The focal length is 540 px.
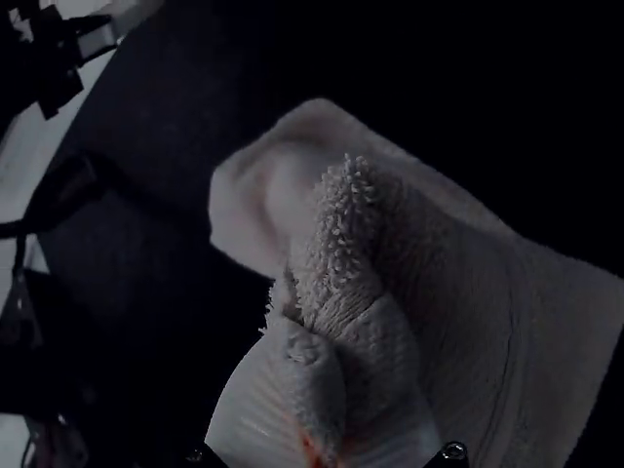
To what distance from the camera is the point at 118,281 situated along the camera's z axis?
42.4 centimetres

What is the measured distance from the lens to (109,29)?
9.44 inches

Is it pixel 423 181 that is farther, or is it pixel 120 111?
pixel 120 111

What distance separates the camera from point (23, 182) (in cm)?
63.4

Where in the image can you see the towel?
[458, 292]

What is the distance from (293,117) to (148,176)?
164 millimetres

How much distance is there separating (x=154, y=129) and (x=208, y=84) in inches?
2.65

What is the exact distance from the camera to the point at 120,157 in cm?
46.3

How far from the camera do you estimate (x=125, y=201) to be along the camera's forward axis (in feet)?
1.449

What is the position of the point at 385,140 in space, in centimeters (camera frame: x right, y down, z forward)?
(3.8, -5.9, 30.2)

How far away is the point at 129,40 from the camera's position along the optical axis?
515mm

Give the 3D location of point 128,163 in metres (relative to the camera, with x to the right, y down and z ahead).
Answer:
(-0.171, -0.072, 0.453)

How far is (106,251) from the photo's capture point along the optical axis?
443 millimetres

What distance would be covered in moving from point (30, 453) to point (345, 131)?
45.4cm

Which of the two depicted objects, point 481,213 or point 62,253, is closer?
point 481,213

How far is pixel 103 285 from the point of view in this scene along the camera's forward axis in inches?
17.15

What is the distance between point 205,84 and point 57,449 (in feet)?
1.113
